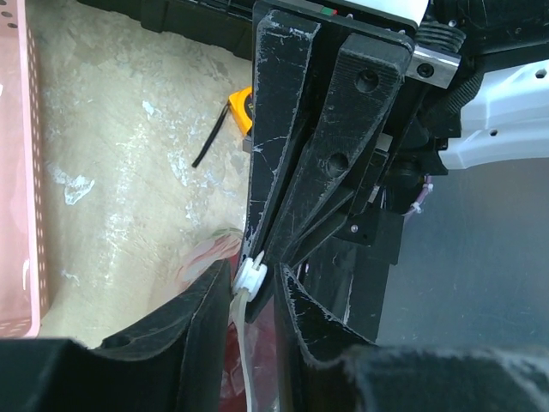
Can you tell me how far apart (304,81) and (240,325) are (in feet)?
0.322

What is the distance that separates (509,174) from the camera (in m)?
0.574

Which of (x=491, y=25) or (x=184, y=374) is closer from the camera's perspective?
(x=184, y=374)

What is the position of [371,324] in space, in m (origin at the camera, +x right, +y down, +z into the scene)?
(0.119, 0.146, 0.455)

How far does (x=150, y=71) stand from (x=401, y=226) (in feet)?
1.177

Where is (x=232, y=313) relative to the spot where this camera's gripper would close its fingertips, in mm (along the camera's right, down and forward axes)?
(-8, 17, -3)

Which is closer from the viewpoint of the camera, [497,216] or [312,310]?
[312,310]

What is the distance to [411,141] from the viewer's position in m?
0.264

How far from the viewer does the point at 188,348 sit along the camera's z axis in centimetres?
7.3

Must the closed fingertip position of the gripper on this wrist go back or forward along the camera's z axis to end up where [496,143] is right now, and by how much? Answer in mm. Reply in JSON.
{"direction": "forward", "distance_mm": 153}

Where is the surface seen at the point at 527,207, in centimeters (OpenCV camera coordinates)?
(39.7, 0.2, 58.0)

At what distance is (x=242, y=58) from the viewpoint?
0.443 meters

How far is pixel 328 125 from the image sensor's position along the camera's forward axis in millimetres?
136

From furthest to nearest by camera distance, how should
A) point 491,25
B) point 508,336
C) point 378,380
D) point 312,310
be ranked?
point 508,336
point 491,25
point 312,310
point 378,380

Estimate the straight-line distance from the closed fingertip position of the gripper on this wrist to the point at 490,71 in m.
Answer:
0.180

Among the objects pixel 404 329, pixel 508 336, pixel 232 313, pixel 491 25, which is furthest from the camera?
pixel 508 336

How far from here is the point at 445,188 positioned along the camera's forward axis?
1.721 feet

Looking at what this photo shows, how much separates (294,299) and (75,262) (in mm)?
323

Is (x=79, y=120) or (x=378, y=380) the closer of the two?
(x=378, y=380)

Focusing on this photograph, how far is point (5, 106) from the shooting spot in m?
0.347

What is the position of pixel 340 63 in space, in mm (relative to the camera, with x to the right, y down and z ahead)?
(22, -48, 123)

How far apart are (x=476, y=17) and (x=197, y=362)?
0.632 feet

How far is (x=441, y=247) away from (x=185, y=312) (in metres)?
0.490

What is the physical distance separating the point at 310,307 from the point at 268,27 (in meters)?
0.093

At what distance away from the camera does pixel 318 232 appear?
18.6 centimetres

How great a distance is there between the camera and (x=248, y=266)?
149 mm

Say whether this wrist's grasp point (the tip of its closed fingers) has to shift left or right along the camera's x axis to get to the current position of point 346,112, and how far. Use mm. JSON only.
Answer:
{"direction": "right", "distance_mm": 35}
